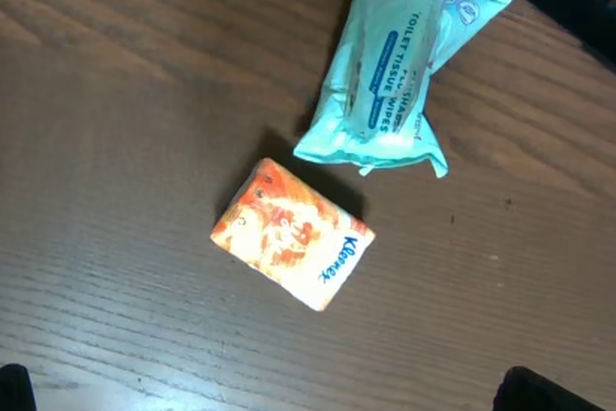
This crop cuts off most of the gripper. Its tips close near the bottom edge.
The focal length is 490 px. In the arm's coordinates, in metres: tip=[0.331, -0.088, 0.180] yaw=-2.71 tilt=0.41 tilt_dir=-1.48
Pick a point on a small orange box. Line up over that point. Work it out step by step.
Small orange box: pixel (285, 230)
Where the gripper would land: (212, 257)
Gap right in the image: about 0.036 m
Gap up in the image: about 0.019 m
Image right, in the arm's axes = (cos(yaw), sin(yaw)) = (cos(-2.71), sin(-2.71)) = (-0.908, -0.418)
Image up, in the arm's axes = (-sin(yaw), cos(yaw)) = (0.418, -0.908)
Move = gap right * image right + gap up * image up = 0.036 * (-0.908, -0.418) + 0.019 * (0.418, -0.908) = (-0.025, -0.032) m
Target = tip + move = (0.331, -0.088) + (-0.025, -0.032) = (0.306, -0.120) m
Length of the move = sqrt((-0.025)^2 + (-0.032)^2) = 0.041 m
Lined up before moving (within 0.02 m)? 0.041 >= 0.02, so no
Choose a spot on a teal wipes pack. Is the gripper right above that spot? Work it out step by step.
Teal wipes pack: pixel (426, 3)
Where the gripper would land: (212, 257)
Gap right in the image: about 0.104 m
Gap up in the image: about 0.133 m
Image right, in the arm's axes = (cos(yaw), sin(yaw)) = (cos(-2.71), sin(-2.71)) = (-0.908, -0.418)
Image up, in the arm's axes = (-sin(yaw), cos(yaw)) = (0.418, -0.908)
Move = gap right * image right + gap up * image up = 0.104 * (-0.908, -0.418) + 0.133 * (0.418, -0.908) = (-0.039, -0.164) m
Target = tip + move = (0.331, -0.088) + (-0.039, -0.164) = (0.292, -0.252) m
Length of the move = sqrt((-0.039)^2 + (-0.164)^2) = 0.169 m
Lined up (within 0.02 m)? 0.169 >= 0.02, so no
